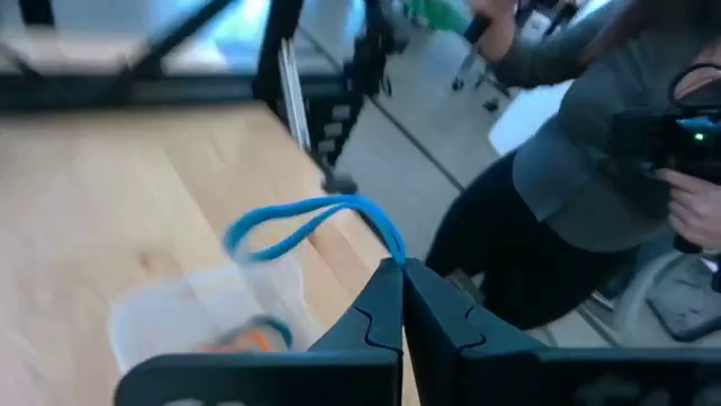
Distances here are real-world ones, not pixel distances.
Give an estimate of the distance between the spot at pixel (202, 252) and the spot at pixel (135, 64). 250 mm
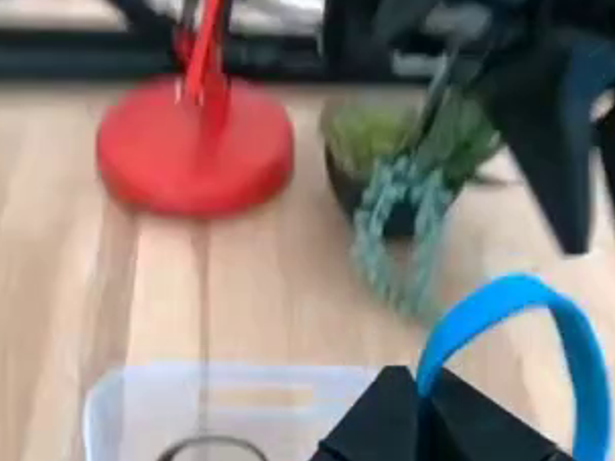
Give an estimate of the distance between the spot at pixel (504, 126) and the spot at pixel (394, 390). 191 mm
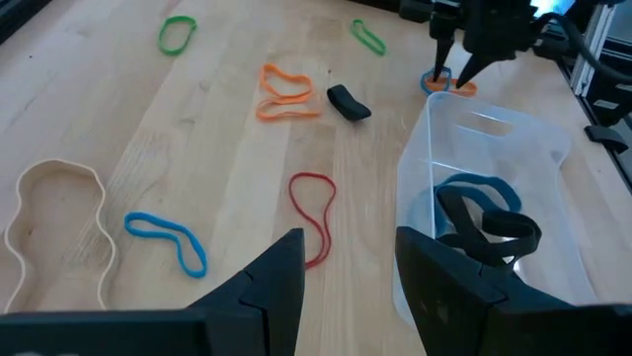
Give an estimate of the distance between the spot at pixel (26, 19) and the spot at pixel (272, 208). 346 mm
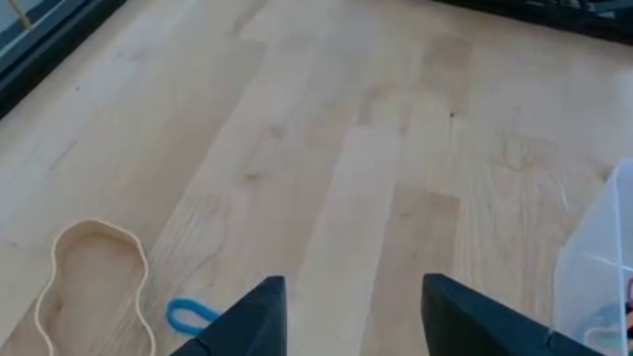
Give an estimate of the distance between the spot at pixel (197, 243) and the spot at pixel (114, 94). 166 mm
